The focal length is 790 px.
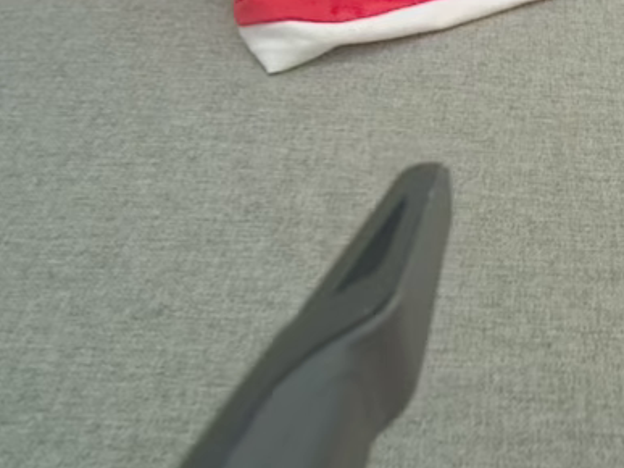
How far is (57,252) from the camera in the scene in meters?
0.223

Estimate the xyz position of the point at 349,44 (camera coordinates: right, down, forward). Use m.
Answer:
(0.011, -0.059, 0.250)

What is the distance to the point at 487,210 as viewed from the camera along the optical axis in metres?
0.206

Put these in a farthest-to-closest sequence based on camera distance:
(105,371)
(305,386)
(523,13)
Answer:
(523,13), (105,371), (305,386)

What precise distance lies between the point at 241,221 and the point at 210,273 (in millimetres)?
16

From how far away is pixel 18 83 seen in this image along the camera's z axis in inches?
10.75

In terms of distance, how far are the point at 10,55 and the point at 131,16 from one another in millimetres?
37

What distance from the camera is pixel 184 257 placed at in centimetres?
21.4

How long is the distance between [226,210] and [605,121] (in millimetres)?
107

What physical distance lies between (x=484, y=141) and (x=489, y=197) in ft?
0.071

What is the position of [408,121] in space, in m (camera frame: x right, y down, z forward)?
(0.027, -0.032, 0.232)

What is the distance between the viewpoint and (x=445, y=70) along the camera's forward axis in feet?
0.800

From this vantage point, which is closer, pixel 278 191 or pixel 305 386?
pixel 305 386

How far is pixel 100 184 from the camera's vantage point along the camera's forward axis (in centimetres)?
23.6

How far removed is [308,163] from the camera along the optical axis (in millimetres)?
227

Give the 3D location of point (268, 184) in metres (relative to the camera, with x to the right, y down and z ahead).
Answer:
(-0.011, -0.013, 0.225)

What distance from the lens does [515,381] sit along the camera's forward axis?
0.175m

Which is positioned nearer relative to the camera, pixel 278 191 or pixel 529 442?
pixel 529 442

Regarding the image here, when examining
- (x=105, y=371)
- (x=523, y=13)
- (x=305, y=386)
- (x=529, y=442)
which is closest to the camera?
(x=305, y=386)

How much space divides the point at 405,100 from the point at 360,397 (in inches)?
6.57

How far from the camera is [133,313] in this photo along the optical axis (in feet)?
0.678

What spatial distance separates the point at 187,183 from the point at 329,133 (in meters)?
0.039

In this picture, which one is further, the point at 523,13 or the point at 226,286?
the point at 523,13
